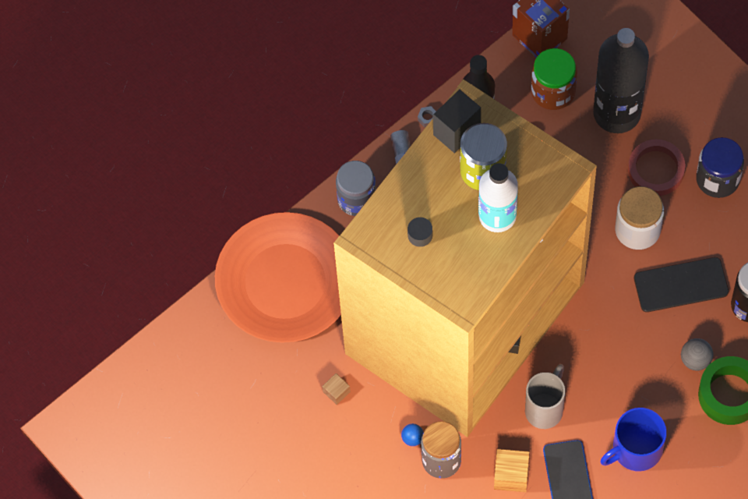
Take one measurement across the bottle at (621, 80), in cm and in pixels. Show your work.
True size ≈ 8.8 cm
Edges: (596, 78), (645, 83)
Apparent size = sqrt((645 - 596)^2 + (83 - 78)^2) = 49 px
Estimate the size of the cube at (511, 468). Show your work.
True size ≈ 7.0 cm
Edges: (509, 490), (513, 451)
Apparent size = sqrt((513 - 509)^2 + (490 - 451)^2) = 39 px
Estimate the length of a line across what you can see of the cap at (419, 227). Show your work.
True size ≈ 4.8 cm
Edges: (419, 217), (419, 246)
Apparent size = 246 - 217 = 29 px
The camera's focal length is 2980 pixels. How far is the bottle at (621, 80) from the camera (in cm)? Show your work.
Distance = focal length * true size / apparent size = 2980 * 8.8 / 49 = 535.2 cm
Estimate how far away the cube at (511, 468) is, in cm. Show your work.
Distance = focal length * true size / apparent size = 2980 * 7.0 / 39 = 534.9 cm
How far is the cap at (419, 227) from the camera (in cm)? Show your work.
Distance = focal length * true size / apparent size = 2980 * 4.8 / 29 = 493.2 cm
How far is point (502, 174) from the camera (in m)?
4.649
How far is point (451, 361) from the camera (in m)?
4.911
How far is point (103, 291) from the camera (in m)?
6.040
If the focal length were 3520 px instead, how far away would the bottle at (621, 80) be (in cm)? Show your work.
Distance = focal length * true size / apparent size = 3520 * 8.8 / 49 = 632.2 cm
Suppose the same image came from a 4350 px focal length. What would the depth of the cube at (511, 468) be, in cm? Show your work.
Distance = focal length * true size / apparent size = 4350 * 7.0 / 39 = 780.8 cm
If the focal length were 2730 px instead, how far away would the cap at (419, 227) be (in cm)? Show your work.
Distance = focal length * true size / apparent size = 2730 * 4.8 / 29 = 451.9 cm
